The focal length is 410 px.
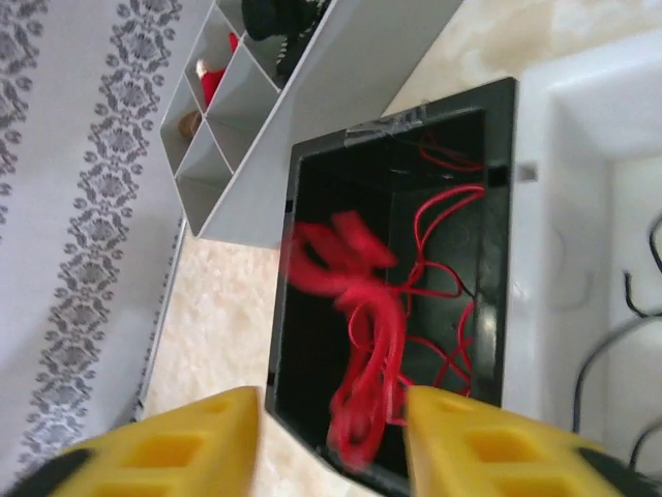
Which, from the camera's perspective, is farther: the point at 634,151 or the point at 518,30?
the point at 518,30

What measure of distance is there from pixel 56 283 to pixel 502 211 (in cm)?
56.2

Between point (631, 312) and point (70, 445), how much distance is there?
2.285 feet

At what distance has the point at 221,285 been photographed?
16.32 inches

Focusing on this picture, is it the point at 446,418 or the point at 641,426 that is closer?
the point at 446,418

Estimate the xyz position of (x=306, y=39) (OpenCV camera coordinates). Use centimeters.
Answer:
(-1.4, -12.4, 23.6)

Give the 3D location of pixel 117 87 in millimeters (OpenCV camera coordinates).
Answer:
(-266, -206, 502)

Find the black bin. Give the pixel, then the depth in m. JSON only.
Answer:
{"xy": [310, 311], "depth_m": 0.217}

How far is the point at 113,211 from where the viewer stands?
0.54m

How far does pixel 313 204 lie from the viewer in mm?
218

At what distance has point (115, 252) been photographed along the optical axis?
0.55m

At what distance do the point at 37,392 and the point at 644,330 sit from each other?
2.147 ft

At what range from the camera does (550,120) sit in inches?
4.87

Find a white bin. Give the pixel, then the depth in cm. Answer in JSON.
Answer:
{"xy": [559, 207], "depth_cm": 12.5}

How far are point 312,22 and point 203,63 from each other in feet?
0.39

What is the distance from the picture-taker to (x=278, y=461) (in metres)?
0.32

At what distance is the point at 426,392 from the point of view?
84 mm

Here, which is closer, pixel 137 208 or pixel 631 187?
pixel 631 187

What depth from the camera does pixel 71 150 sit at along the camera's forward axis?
48.8cm
